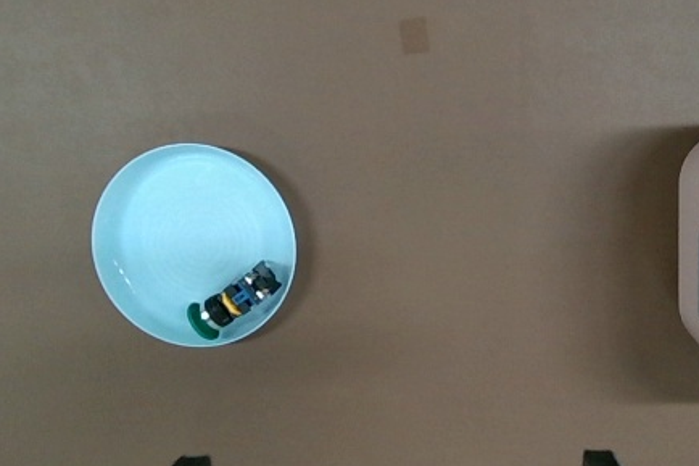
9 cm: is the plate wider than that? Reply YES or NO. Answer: YES
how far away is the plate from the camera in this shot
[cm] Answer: Somewhere near 57.3 cm.
